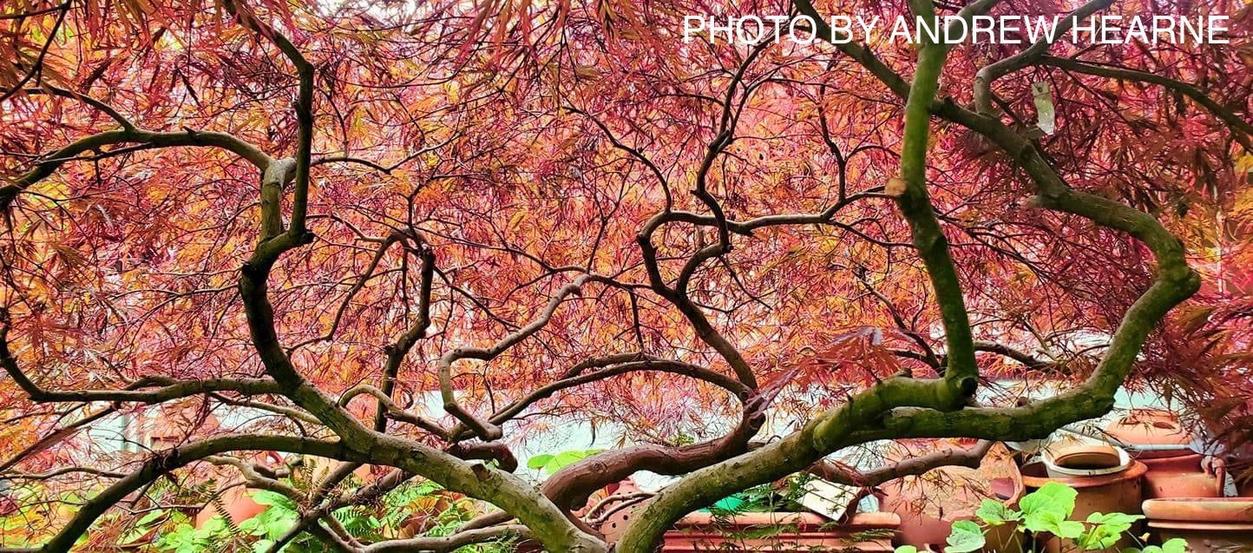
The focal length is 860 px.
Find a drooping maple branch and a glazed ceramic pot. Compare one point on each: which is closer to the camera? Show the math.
Drooping maple branch: pixel (902, 465), depth ~ 168.1 cm
Glazed ceramic pot: pixel (1084, 460), depth ~ 227.0 cm
Depths: 168.1 < 227.0
Closer to the camera: drooping maple branch
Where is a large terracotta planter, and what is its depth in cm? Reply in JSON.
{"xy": [955, 501], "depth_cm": 222.4}
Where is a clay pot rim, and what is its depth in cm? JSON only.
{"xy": [792, 519], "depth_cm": 196.9}
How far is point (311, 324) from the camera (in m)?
1.644
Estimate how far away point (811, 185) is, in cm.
164.7
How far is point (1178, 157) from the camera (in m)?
1.144
